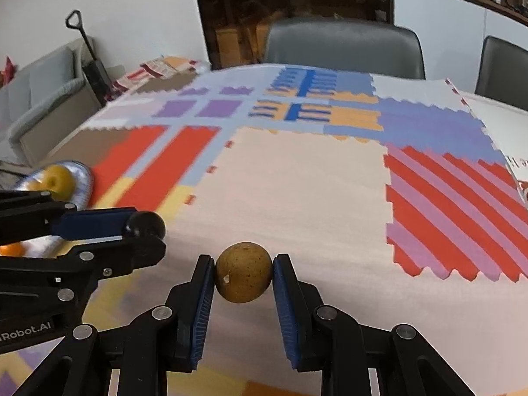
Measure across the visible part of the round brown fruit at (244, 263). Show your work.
Physical size: about 2.7 cm
Edge pixels: (244, 242), (244, 302)
Size in pixels = 302 - 242 = 60 px
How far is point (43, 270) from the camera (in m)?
0.082
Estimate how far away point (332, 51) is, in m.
0.505
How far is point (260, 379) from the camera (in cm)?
13.4
